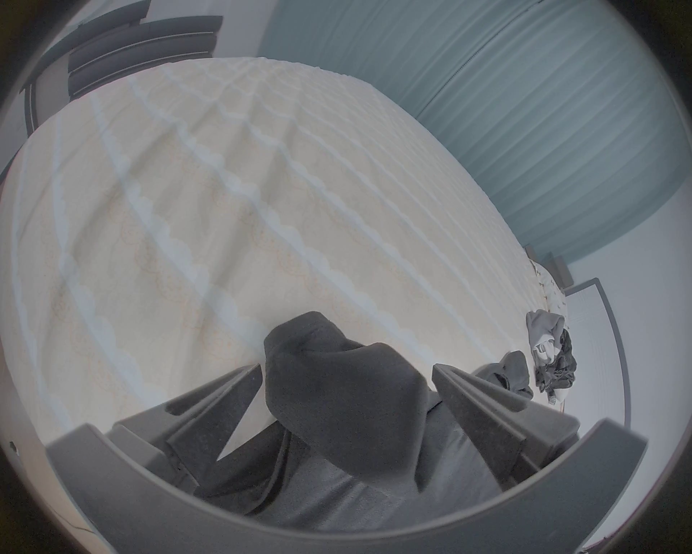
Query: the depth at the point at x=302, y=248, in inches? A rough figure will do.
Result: 6
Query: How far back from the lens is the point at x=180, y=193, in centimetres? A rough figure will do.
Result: 11
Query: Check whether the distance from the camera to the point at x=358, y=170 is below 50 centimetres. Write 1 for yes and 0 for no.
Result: 1
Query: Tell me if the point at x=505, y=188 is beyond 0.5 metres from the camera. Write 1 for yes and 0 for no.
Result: 1
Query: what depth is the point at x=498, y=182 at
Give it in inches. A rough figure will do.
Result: 40
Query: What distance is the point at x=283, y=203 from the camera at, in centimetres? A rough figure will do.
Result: 16
